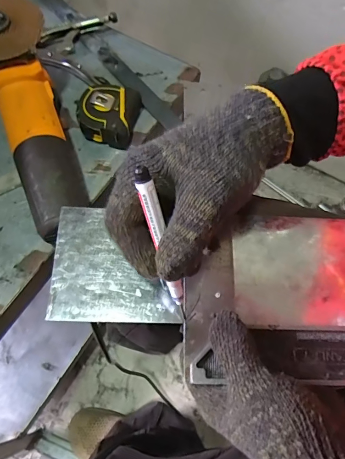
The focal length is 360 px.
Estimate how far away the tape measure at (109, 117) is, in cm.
43.9
